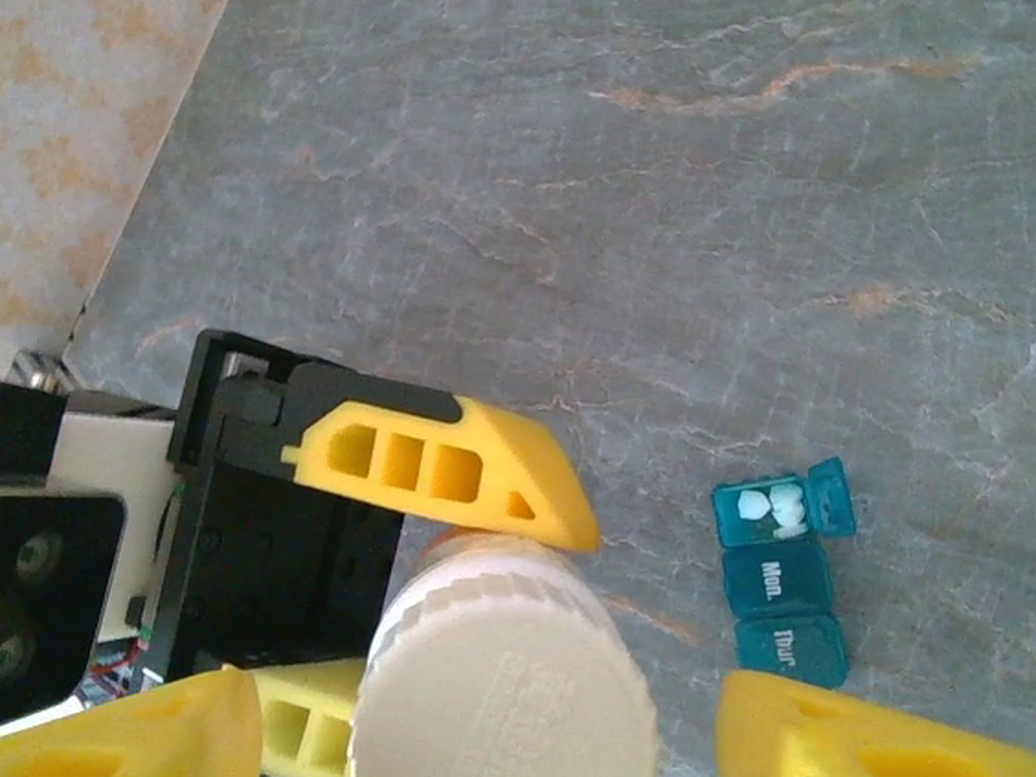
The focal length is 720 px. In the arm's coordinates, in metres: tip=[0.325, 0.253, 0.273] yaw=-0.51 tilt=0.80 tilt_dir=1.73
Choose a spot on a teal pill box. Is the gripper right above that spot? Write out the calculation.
Teal pill box: at (783, 574)
Where the gripper would land: (489, 704)
Error right in the image ≈ -0.006 m, ignoring height (the point only appears right of the landing spot because of the viewpoint)
Error up in the image ≈ 0.008 m
Image right, in the arm's axes = (cos(yaw), sin(yaw)) = (cos(-0.51), sin(-0.51)) = (0.873, -0.488)
Image up, in the arm's axes = (-sin(yaw), cos(yaw)) = (0.488, 0.873)
Move = error right * image right + error up * image up = -0.006 * (0.873, -0.488) + 0.008 * (0.488, 0.873) = (-0.001, 0.010) m
Goal = tip + move = (0.325, 0.253) + (-0.001, 0.010) = (0.324, 0.263) m
Length of the move = sqrt((-0.001)^2 + 0.010^2) = 0.010 m
Lined up (within 0.02 m)? 0.010 < 0.02, so yes
